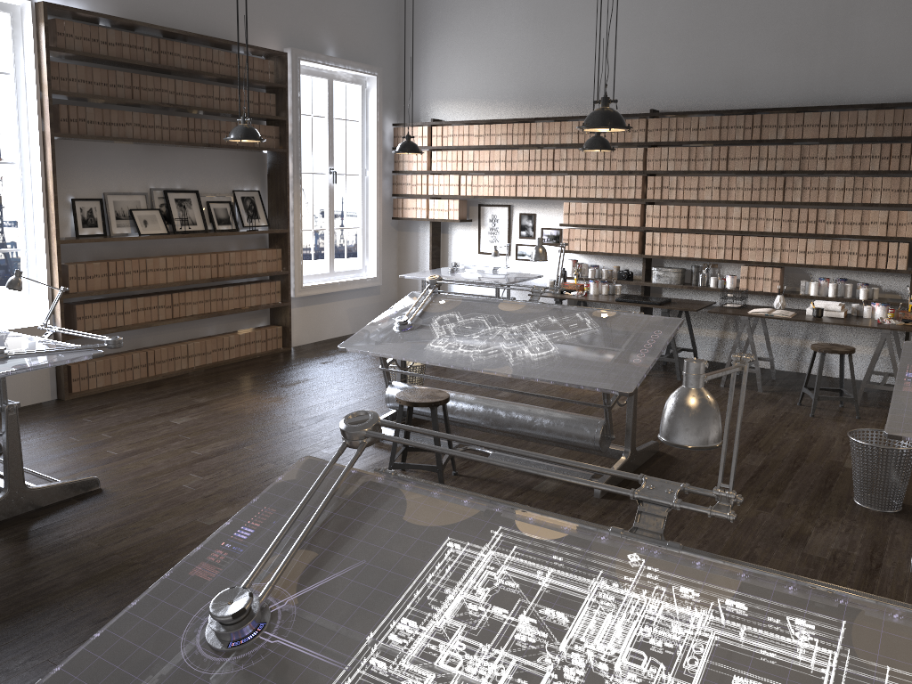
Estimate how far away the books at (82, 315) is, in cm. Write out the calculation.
Edges: (83, 303), (84, 331)
Physical span ~ 22.7 cm
Apparent span = sqrt((84 - 83)**2 + (331 - 303)**2) = 28 px
Focal length ~ 790 px
Distance from the camera = focal length * physical span / apparent span = 790 * 22.7 / 28 = 640.5 cm
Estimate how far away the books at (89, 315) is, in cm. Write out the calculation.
Edges: (89, 302), (89, 331)
Physical span ~ 23.6 cm
Apparent span = 331 - 302 = 29 px
Distance from the camera = focal length * physical span / apparent span = 790 * 23.6 / 29 = 642.9 cm
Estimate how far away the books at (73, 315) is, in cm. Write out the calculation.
Edges: (77, 303), (77, 330)
Physical span ~ 21.6 cm
Apparent span = 330 - 303 = 27 px
Distance from the camera = focal length * physical span / apparent span = 790 * 21.6 / 27 = 632.0 cm
